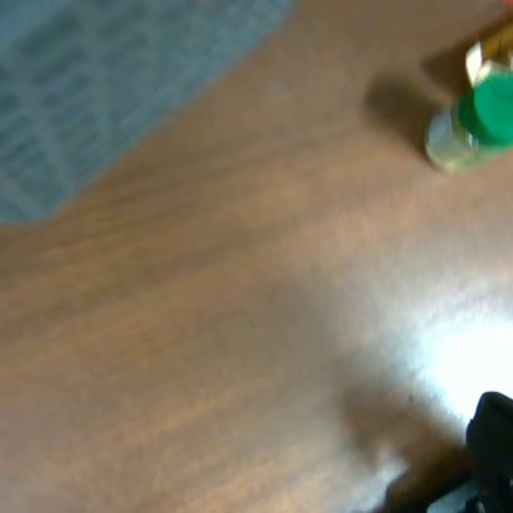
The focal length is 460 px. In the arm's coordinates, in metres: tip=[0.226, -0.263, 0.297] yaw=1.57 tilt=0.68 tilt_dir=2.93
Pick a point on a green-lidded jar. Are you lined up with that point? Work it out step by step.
Green-lidded jar: pixel (490, 120)
Spot straight below the gripper: (180, 370)
Gap right in the image ≈ 0.251 m
Gap up in the image ≈ 0.212 m
Image right, in the arm's axes = (cos(yaw), sin(yaw)) = (cos(1.57), sin(1.57)) = (0.001, 1.000)
Image up, in the arm's axes = (-sin(yaw), cos(yaw)) = (-1.000, 0.001)
Move = gap right · image right + gap up · image up = 0.251 · (0.001, 1.000) + 0.212 · (-1.000, 0.001) = (-0.212, 0.251) m
Goal = tip + move = (0.226, -0.263) + (-0.212, 0.251) = (0.014, -0.012) m
Distance to move = √((-0.212)² + 0.251²) = 0.329 m
Lined up (within 0.02 m)? 0.329 ≥ 0.02, so no
